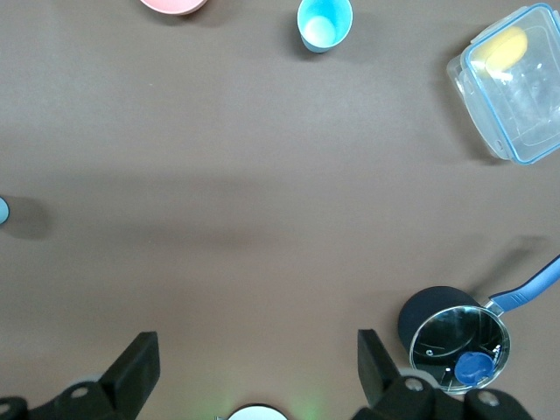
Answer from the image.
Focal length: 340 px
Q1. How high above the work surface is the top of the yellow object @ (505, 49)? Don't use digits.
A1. fifty millimetres

